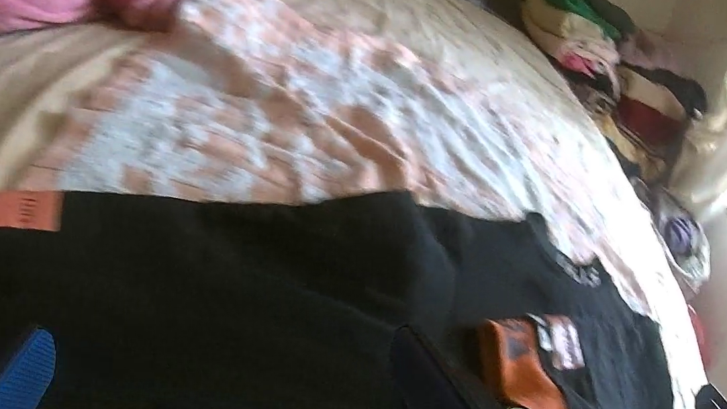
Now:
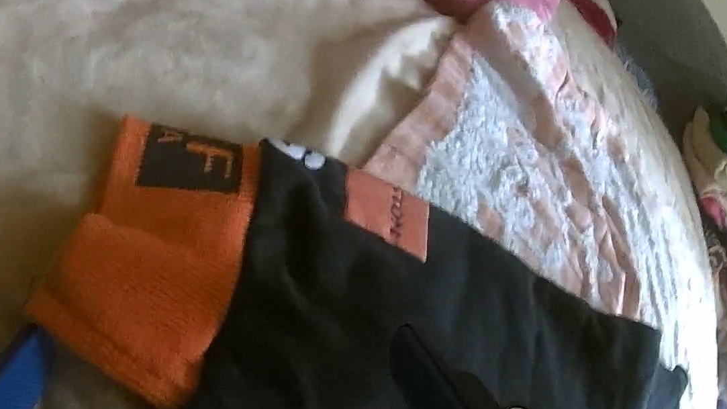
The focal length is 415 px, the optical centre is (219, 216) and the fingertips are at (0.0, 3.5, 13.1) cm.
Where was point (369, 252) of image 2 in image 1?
[4, 238]
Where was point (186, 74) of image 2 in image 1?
out of view
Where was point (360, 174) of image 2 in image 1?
out of view
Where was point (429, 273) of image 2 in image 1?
[64, 236]
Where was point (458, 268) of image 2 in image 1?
[92, 225]
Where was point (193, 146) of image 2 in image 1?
out of view
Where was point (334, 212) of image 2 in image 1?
out of view
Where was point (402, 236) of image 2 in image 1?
[31, 220]
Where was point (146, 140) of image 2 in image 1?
out of view
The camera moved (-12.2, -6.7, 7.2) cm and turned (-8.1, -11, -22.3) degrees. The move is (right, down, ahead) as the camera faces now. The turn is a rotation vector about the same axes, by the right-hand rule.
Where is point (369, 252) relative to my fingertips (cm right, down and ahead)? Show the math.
Match in image 1: (4, 238)
Lens distortion: too large to triangulate
Estimated depth ≈ 13.8 cm
Right of the camera ≈ 5.3 cm
Down from the camera ≈ 1.2 cm
Offset = (right, down, depth) - fingertips = (5.3, 1.2, 13.8) - (0.0, 3.5, 13.1) = (5.3, -2.3, 0.7) cm
Between the fingers? no
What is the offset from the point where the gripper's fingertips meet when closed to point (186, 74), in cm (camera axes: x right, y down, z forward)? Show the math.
Match in image 1: out of view, so can't triangulate
Estimated depth ≈ 17.2 cm
Right of the camera ≈ -1.4 cm
Down from the camera ≈ -6.2 cm
Offset = (right, down, depth) - fingertips = (-1.4, -6.2, 17.2) - (0.0, 3.5, 13.1) = (-1.4, -9.7, 4.1) cm
Between the fingers? no
